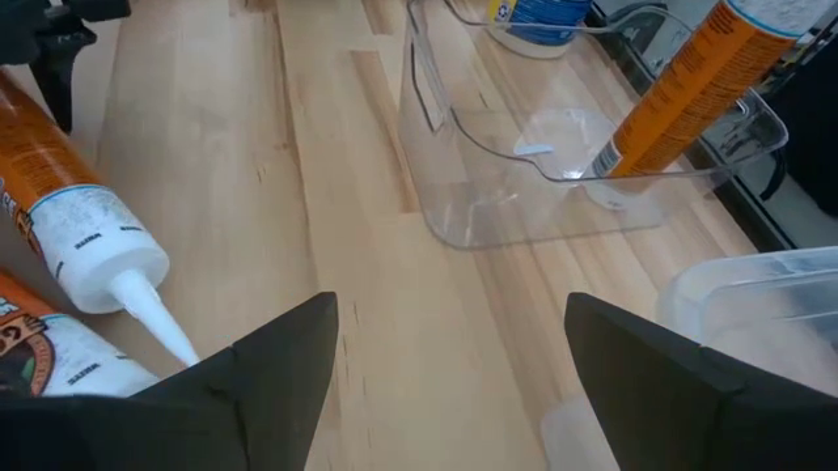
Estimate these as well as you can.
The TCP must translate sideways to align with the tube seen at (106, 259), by 0.16 m left.
